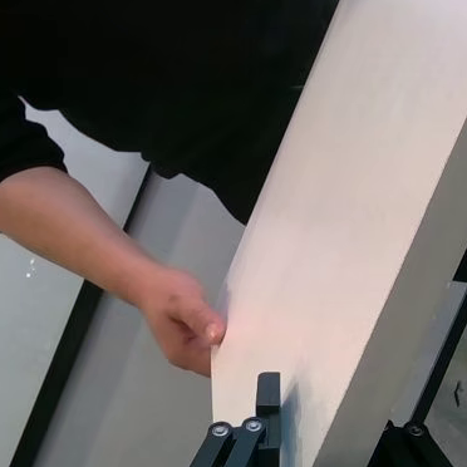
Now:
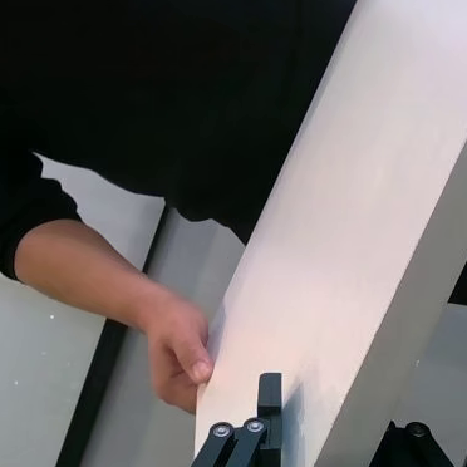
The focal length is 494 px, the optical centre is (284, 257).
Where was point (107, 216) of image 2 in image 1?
[92, 173]
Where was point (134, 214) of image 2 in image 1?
[118, 172]
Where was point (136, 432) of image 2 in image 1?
[117, 376]
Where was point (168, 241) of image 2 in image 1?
[150, 199]
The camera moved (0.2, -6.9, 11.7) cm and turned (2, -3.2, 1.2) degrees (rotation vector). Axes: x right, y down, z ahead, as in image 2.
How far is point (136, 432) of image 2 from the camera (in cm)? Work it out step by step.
Match in image 1: (117, 376)
Lens distortion: small
With the camera's turn undone = (117, 376) rotated by (-2, 3.2, -1.2) degrees = (149, 395)
Parallax in y = 395 - 432 = -37 px
Pixels from centre = 395 - 257 = 138 px
Depth = (focal length × move down - pixels from centre × move ahead) / parallax = (494 × (-6.9) - 138 × 11.7) / (-37) = (-3408.6 - 1614.6) / (-37) = -5023.2 / (-37) = 135.8 cm
